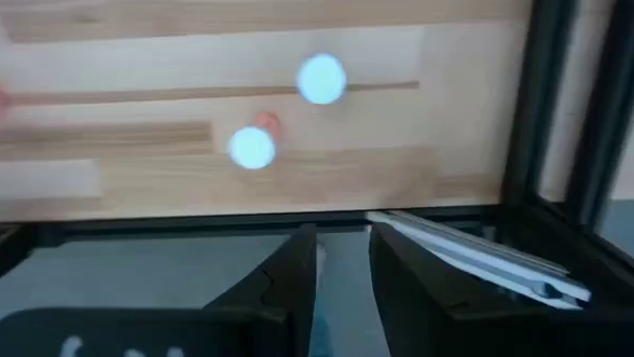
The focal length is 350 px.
Operator: closest to cam between pixel (439, 38) and pixel (343, 215)?
Robot: pixel (439, 38)
Operator: Looking at this photo, what's the depth of pixel (460, 253)? Use inches. Round it. Just the number.
Robot: 10
Operator: Which is the far one, pixel (68, 87) or pixel (416, 275)?
Robot: pixel (68, 87)
Operator: Say whether pixel (59, 18) is located less than 18in from the camera that shot this.
Robot: yes
Operator: Can you tell how far pixel (208, 166) is from the camera? Use inches. Round it. Just the number.
Robot: 11
Operator: Pixel (208, 166) is how far from pixel (59, 18)? Use inches. Round it. Just the number.
Robot: 6
